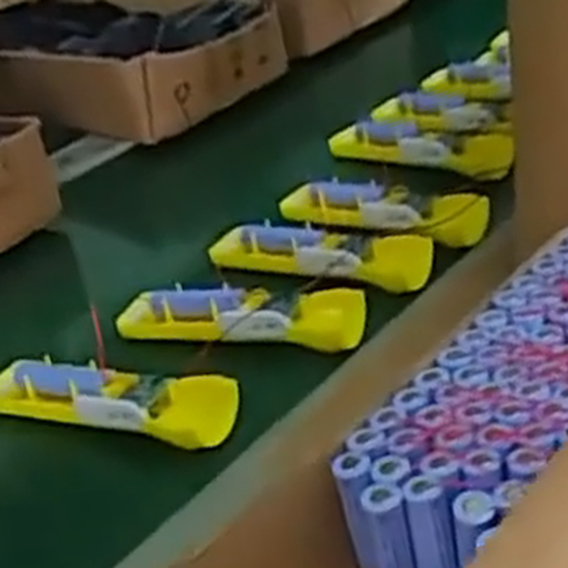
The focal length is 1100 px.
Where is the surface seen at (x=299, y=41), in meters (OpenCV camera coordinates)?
(0.017, -0.233, 1.094)

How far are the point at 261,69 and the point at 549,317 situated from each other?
56.2 centimetres

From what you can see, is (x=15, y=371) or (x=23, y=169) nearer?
(x=15, y=371)

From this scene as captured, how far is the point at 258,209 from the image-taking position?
106.4 cm

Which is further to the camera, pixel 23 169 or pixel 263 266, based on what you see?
pixel 23 169

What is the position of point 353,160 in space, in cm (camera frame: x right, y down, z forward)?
(5.9, -10.2, 92.7)

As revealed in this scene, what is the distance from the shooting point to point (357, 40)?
45.30 inches

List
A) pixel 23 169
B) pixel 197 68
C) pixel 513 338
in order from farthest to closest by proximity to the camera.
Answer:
pixel 197 68 > pixel 23 169 > pixel 513 338

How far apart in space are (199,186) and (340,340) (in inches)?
14.93

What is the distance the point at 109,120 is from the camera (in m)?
0.987

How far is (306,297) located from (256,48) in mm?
401

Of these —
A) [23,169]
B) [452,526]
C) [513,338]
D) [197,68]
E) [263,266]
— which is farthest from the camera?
[197,68]

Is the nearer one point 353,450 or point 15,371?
point 353,450

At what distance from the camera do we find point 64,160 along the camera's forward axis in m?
0.960

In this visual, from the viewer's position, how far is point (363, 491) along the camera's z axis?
0.472 meters

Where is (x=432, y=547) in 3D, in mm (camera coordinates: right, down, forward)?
(66, 117, 478)

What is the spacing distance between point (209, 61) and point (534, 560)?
73.6cm

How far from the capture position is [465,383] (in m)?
0.528

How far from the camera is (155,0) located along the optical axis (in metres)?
1.121

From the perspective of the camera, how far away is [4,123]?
34.02 inches

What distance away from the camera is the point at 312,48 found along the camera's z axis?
111.7cm

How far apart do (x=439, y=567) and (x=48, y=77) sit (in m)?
0.632

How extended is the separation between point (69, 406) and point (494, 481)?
286mm
